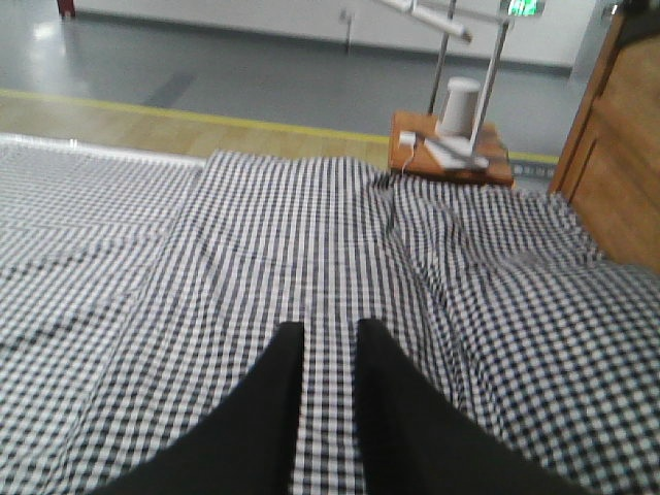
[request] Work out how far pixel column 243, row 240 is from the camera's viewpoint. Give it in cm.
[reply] Roughly 107.0 cm from the viewpoint.
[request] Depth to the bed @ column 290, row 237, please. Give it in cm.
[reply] Roughly 108.4 cm from the viewpoint.
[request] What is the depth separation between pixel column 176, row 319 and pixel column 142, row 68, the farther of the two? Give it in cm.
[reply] 283.7 cm, approximately.
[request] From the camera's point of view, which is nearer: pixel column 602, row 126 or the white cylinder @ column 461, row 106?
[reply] Looks like pixel column 602, row 126.
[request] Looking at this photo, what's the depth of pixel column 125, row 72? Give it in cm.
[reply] 358.7 cm.
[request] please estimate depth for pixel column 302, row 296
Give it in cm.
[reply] Approximately 92.9 cm.
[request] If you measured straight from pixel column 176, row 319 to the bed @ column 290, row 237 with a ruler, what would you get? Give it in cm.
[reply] Roughly 31.4 cm in a straight line.
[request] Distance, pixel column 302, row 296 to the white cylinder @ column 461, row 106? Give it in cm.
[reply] I get 113.9 cm.
